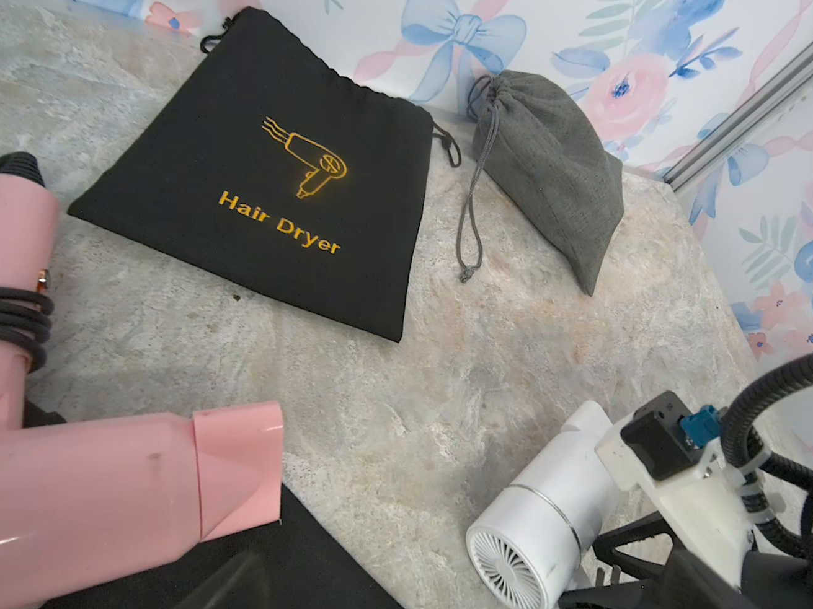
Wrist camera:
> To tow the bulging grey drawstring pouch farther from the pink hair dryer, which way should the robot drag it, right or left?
right
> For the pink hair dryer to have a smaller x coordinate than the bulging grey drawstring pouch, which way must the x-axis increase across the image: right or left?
right
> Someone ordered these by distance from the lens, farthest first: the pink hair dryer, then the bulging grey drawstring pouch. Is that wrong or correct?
wrong
